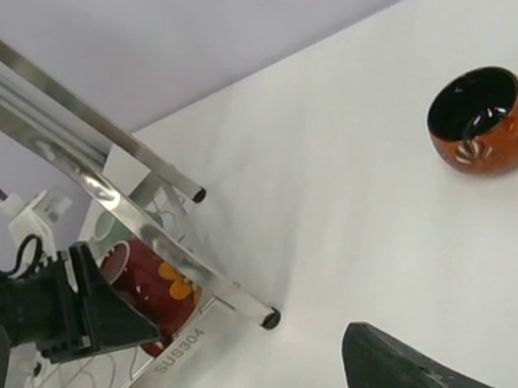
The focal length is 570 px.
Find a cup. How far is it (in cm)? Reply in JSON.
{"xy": [492, 94], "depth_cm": 46.4}
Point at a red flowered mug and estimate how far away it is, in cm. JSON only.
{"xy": [151, 285], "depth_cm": 56.9}
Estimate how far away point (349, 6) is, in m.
0.696
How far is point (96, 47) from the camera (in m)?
0.869
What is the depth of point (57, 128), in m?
1.064
